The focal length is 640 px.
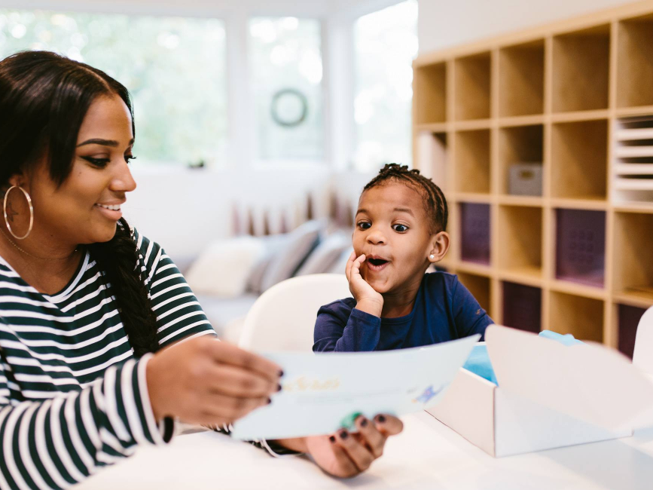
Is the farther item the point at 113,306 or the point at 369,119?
the point at 369,119

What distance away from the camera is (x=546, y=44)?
7.88ft

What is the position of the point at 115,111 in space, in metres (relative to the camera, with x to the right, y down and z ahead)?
(-0.32, -0.20, 0.95)

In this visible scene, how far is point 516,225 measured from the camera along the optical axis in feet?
9.12

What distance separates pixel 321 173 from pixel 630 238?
287cm

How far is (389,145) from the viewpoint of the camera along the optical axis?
14.1 ft

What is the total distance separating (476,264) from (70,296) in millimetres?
2201

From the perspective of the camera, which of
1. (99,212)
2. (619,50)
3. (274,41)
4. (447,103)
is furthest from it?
(274,41)

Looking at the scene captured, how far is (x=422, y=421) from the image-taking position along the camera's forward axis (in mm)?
1030

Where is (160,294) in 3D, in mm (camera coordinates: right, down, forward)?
(-299, 89, 1140)

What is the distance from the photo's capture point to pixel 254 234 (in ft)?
15.3

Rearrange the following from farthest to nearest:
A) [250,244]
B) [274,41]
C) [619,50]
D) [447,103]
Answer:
[274,41] > [250,244] > [447,103] > [619,50]

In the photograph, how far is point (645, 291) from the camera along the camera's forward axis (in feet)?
7.27

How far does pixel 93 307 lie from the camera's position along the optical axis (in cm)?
106

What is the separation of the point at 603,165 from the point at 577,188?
0.51ft

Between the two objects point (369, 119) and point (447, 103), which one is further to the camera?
point (369, 119)

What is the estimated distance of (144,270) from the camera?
1.14 meters

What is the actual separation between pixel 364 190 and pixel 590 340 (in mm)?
1719

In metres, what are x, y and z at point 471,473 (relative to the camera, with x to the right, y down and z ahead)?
(0.19, 0.30, 0.86)

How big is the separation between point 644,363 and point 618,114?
52.4 inches

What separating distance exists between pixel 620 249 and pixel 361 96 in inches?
108

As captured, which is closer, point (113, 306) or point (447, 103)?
point (113, 306)

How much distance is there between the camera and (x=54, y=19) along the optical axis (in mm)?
4074
